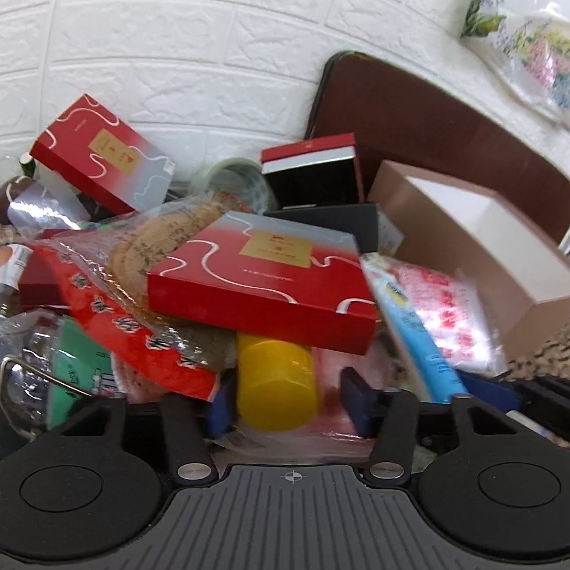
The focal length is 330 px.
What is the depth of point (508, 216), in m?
0.48
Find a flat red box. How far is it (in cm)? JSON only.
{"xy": [265, 281], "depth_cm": 14.6}
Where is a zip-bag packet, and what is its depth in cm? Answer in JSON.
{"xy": [444, 316], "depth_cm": 23.4}
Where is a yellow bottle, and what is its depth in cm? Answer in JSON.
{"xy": [276, 382], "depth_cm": 12.0}
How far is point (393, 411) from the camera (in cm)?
8.6
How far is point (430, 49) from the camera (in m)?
0.32
